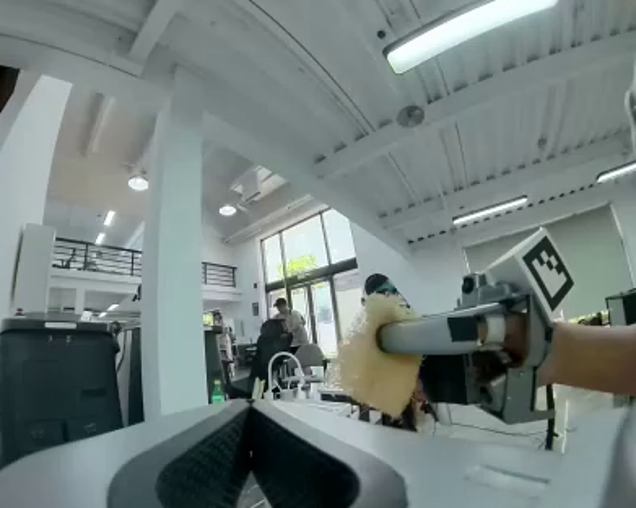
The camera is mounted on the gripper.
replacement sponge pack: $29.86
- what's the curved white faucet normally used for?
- running water
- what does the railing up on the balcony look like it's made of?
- dark metal
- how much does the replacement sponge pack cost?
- $29.86
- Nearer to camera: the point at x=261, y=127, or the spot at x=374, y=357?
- The spot at x=374, y=357 is nearer the lens.
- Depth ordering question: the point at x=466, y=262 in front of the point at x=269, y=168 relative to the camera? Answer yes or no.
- no
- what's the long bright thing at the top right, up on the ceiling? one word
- light
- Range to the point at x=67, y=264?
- Approximately 3.88m.
